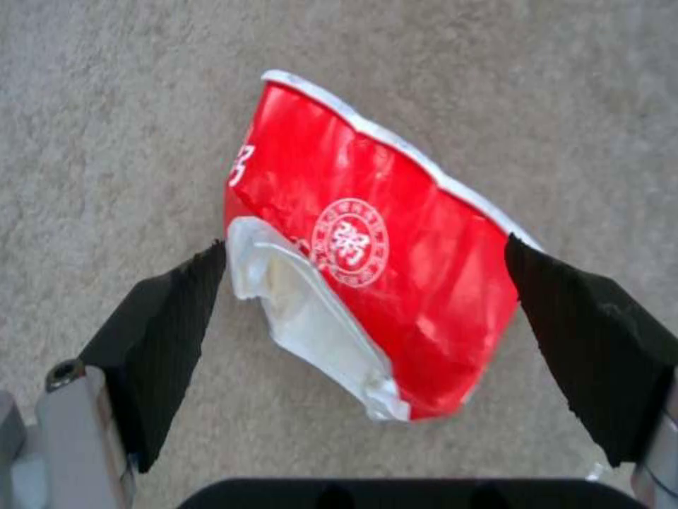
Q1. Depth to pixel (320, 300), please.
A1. 6.7 inches.

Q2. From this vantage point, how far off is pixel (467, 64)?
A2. 7.5 inches.

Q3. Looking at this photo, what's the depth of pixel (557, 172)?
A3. 7.1 inches.

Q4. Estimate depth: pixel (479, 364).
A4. 6.2 inches.

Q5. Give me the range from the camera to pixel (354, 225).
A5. 6.7 inches.

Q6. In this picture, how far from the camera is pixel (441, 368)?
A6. 6.2 inches.

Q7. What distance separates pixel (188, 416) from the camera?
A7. 7.4 inches.

